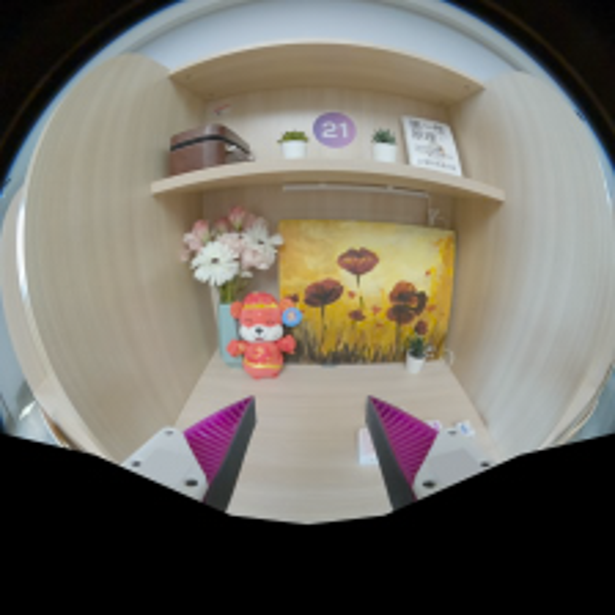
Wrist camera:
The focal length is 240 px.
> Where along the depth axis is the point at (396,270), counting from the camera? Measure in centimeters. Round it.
around 62 cm
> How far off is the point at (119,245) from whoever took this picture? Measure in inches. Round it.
around 13 in
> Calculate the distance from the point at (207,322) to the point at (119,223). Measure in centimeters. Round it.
around 46 cm
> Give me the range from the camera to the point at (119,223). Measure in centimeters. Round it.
around 31 cm
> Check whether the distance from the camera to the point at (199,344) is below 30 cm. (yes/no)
no
